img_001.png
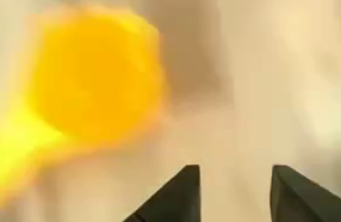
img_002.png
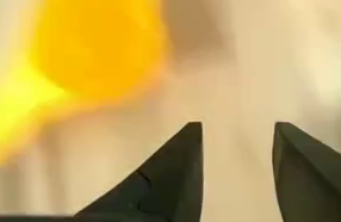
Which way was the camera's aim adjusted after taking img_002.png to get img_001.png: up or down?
Up.

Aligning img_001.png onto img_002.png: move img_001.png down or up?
Up.

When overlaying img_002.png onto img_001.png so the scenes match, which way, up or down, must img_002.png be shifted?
Down.

